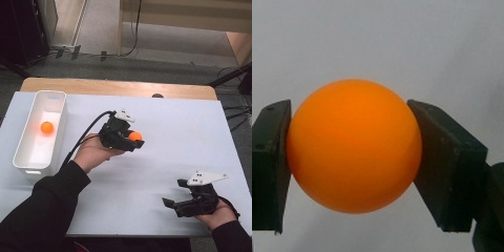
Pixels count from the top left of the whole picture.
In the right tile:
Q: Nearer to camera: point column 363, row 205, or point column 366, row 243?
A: Point column 363, row 205
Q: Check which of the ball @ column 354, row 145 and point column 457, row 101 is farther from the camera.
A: Point column 457, row 101
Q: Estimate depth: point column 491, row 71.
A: Approx. 27.9 centimeters
